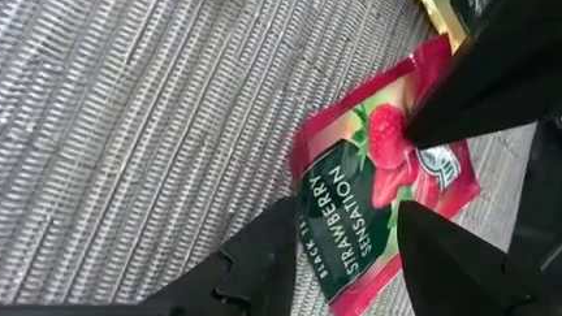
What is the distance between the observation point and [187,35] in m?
0.09

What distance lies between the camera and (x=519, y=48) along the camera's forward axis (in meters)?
0.09

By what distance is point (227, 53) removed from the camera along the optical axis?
3.64 inches

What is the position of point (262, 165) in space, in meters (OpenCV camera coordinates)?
(-0.004, 0.002, 0.102)

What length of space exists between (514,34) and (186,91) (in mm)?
73

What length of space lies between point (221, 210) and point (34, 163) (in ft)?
0.13

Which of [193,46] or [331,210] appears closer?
[193,46]

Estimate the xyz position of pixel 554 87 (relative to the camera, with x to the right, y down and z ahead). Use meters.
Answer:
(0.063, -0.016, 0.090)

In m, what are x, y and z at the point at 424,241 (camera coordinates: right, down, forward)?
(0.029, 0.017, 0.083)

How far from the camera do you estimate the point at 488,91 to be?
99 mm

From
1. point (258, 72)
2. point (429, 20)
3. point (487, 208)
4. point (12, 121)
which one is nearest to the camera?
point (12, 121)

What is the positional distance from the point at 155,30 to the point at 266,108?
30mm

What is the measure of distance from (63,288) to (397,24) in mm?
109

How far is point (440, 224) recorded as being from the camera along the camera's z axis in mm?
86

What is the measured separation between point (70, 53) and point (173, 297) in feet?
0.15

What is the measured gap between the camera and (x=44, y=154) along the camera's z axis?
75 mm

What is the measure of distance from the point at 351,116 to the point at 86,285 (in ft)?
0.23

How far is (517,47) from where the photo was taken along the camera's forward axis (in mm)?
89

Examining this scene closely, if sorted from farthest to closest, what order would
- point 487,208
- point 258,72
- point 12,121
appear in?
point 487,208
point 258,72
point 12,121

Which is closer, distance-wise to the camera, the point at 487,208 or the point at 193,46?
the point at 193,46

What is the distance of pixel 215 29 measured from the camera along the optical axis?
0.09 metres

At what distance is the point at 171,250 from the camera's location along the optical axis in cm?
9.3

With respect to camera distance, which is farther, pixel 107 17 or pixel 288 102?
pixel 288 102
